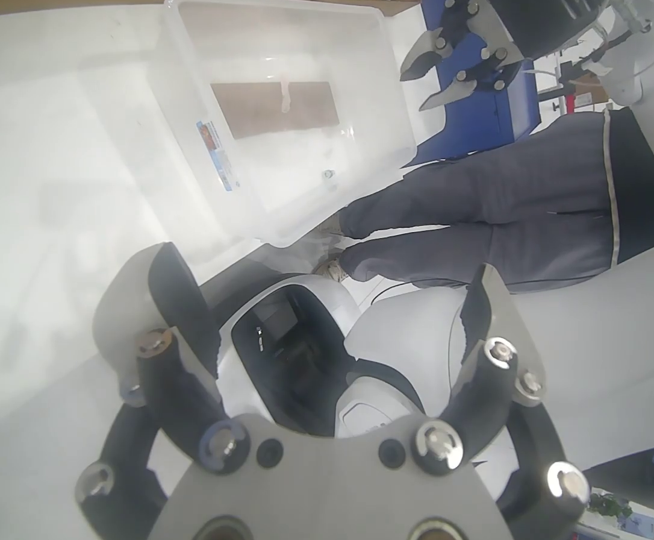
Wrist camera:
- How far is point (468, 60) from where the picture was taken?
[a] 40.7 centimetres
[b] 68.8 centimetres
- [b] 68.8 centimetres
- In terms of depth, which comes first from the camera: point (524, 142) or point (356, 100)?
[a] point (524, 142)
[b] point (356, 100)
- [b] point (356, 100)
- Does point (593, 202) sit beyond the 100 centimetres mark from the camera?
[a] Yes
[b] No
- [b] No
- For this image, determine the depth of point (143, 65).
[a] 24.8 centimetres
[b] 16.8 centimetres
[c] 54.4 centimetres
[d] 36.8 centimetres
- [a] 24.8 centimetres
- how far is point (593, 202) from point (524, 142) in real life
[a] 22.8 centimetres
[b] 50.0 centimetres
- [a] 22.8 centimetres
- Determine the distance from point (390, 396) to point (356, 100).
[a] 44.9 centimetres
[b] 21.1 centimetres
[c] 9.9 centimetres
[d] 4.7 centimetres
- [a] 44.9 centimetres
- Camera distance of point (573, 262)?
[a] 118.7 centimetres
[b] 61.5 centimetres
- [b] 61.5 centimetres
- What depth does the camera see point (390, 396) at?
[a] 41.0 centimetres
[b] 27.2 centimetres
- [a] 41.0 centimetres
